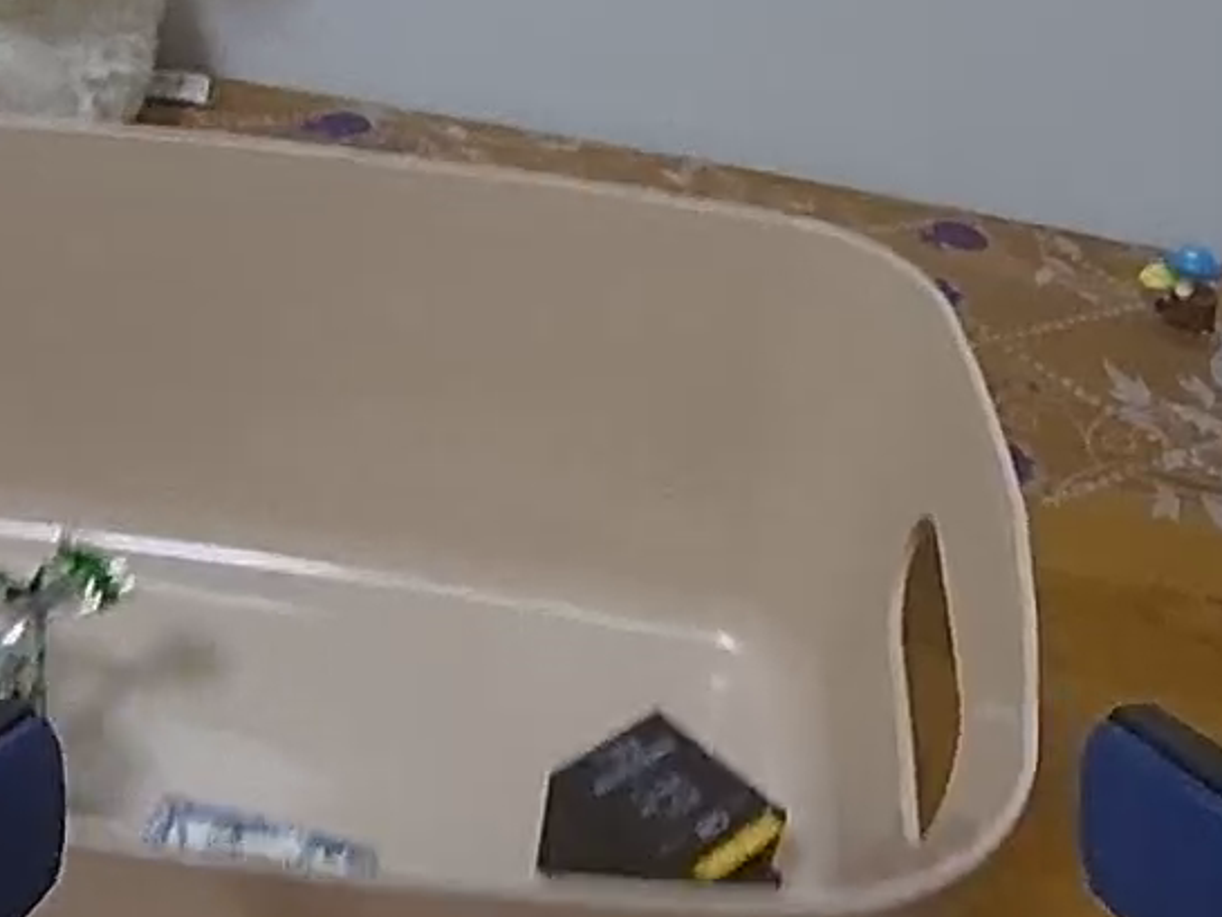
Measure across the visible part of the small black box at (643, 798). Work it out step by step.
Real size ≈ 4.7 cm
Edges: (545, 792), (780, 807)
Apparent size = sqrt((780 - 545)^2 + (807 - 792)^2) = 235 px
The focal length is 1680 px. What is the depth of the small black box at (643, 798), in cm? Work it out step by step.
Distance from the camera = focal length * real size / apparent size = 1680 * 4.7 / 235 = 33.6 cm
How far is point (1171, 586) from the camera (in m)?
0.456
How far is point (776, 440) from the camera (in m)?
0.383
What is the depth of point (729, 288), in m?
0.373
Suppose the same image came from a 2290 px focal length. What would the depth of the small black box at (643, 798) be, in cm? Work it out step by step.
Distance from the camera = focal length * real size / apparent size = 2290 * 4.7 / 235 = 45.8 cm
